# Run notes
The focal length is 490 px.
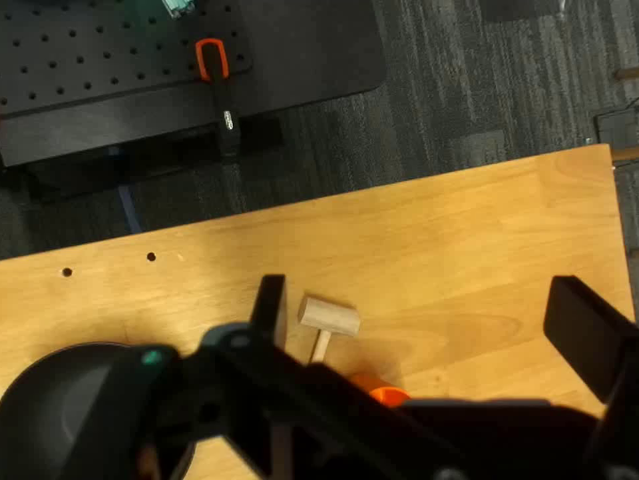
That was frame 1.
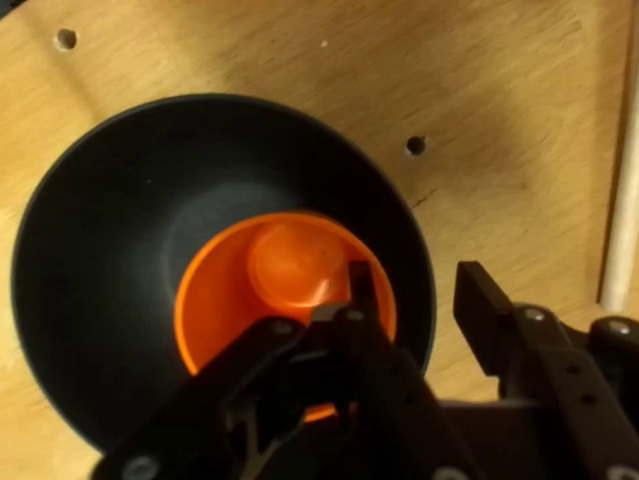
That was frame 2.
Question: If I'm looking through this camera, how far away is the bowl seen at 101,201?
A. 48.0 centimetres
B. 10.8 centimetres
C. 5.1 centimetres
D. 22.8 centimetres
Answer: D

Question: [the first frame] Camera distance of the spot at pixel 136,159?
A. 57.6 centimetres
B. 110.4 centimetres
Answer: B

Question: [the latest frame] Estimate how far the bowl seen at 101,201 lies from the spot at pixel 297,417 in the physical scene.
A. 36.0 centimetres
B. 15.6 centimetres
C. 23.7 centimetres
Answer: B

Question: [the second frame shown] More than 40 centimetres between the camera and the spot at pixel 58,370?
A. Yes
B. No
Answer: B

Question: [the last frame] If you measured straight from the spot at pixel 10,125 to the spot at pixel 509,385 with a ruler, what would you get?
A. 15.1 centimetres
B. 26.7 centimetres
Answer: B

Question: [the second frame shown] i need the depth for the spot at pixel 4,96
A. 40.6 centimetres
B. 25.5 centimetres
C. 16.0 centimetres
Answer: B

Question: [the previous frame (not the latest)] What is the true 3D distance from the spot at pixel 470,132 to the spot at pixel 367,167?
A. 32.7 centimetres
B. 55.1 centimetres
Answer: A

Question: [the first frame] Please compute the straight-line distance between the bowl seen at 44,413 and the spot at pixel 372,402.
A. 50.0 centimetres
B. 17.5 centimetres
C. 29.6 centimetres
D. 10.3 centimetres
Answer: A

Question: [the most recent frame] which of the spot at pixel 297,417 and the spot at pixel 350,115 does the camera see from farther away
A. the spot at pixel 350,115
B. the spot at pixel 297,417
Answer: A

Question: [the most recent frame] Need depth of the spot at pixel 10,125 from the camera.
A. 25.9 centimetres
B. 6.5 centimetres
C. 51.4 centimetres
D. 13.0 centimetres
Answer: A

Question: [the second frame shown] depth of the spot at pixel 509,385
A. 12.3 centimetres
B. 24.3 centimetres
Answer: A

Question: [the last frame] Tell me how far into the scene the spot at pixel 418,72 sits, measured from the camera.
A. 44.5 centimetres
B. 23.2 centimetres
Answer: B

